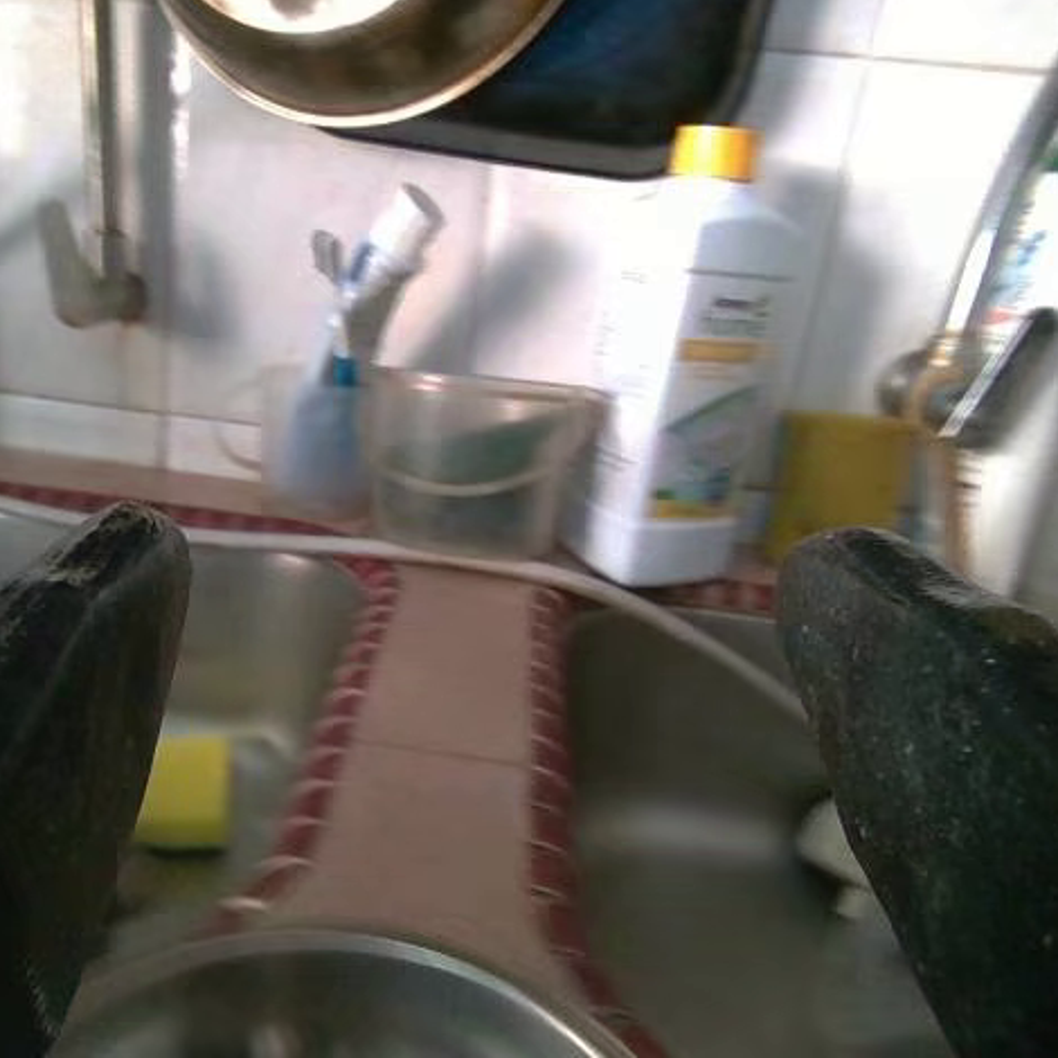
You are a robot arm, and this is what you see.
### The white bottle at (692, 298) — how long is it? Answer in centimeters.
~22.7cm

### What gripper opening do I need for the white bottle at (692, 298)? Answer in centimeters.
~8.4cm

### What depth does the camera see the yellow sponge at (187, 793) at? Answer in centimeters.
~48.9cm

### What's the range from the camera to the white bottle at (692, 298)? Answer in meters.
~0.428m

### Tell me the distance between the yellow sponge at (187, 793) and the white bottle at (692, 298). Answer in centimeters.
~36.3cm

